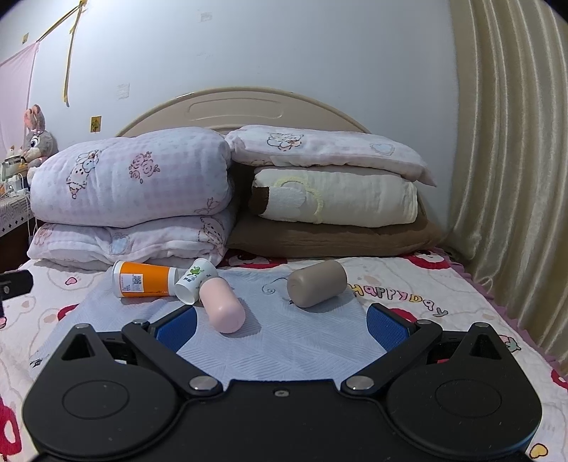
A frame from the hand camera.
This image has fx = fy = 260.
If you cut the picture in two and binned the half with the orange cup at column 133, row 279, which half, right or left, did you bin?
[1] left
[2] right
[1]
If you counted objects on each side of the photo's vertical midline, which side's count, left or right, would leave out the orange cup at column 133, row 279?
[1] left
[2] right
[2]
